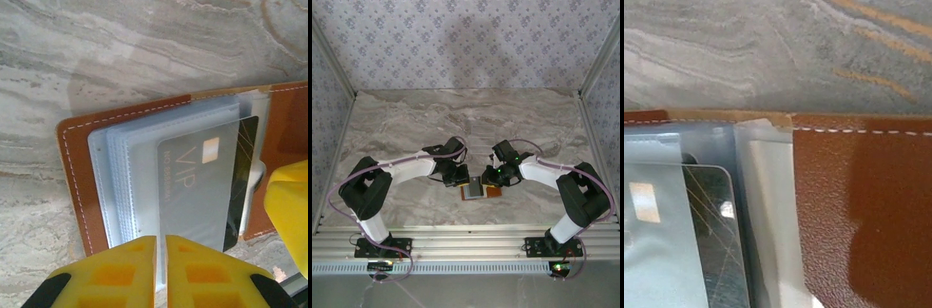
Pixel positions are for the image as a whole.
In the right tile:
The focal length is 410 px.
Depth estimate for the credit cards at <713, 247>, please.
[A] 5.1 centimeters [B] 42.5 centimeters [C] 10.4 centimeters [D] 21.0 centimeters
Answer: C
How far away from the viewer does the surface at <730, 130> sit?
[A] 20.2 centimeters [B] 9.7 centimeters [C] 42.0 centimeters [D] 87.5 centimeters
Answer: B
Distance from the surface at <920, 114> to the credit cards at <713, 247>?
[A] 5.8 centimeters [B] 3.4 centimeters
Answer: A
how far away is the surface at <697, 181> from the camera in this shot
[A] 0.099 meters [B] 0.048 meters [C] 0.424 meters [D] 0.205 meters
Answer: A
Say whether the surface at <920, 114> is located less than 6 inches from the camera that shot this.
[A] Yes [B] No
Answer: A
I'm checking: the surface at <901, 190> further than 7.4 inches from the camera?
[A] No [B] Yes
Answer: A
